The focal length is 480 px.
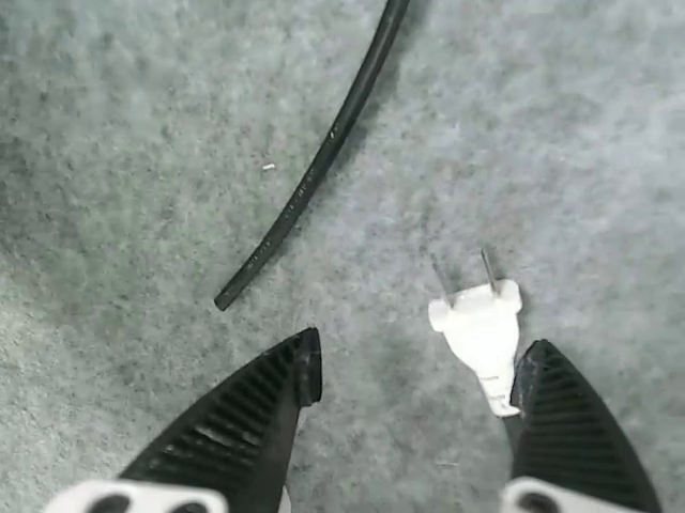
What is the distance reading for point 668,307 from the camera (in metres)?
0.130

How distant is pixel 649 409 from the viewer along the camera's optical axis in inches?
5.61

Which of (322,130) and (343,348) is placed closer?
(322,130)

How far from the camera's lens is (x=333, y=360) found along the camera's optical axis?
0.530 feet

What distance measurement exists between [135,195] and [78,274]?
0.042 metres

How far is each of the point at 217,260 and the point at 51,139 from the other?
65 millimetres

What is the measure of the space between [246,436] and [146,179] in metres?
0.096

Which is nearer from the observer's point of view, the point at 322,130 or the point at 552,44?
the point at 552,44

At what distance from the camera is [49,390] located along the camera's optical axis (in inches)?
7.86

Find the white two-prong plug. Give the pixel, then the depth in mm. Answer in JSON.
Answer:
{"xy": [480, 327], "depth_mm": 138}

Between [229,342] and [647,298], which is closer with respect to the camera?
[647,298]

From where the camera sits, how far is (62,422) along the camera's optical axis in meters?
0.206

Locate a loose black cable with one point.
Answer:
(320, 159)

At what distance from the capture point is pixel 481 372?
5.64 inches

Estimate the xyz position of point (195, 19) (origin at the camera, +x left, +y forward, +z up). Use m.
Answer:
(0.042, 0.130, 0.064)

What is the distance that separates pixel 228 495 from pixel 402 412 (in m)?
0.093

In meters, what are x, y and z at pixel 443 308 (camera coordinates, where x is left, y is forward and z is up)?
(-0.027, 0.143, -0.015)

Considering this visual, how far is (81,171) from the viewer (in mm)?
156

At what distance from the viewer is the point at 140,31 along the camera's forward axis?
0.442 ft
